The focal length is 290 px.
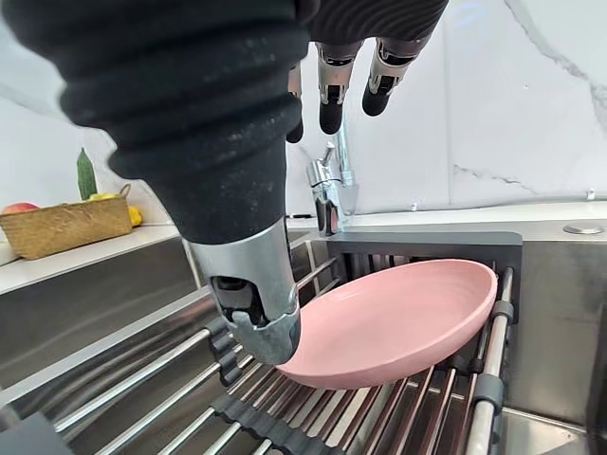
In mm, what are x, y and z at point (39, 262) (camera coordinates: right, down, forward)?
(-531, 47, 589)

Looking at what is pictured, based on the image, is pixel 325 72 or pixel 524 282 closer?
pixel 325 72

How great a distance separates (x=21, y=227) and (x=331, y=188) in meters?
0.668

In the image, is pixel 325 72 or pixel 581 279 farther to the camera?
pixel 581 279

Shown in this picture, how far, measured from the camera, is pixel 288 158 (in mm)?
572

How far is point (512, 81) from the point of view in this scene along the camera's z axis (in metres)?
0.363

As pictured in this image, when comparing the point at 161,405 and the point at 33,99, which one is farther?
the point at 33,99

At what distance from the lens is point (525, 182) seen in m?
0.370

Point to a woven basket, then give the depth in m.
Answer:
(65, 225), 0.670 m

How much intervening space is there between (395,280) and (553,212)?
0.729 feet

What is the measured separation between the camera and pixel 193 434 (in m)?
0.232

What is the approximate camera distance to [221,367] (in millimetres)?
264

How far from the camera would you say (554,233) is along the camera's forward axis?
0.920 feet

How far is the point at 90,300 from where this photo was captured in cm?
51.2

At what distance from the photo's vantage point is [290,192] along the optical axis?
1.906 feet

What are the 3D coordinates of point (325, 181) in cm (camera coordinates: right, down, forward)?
(4.7, -9.3, 46.1)

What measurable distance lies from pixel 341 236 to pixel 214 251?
0.359 meters

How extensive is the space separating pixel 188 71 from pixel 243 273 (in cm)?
4.2
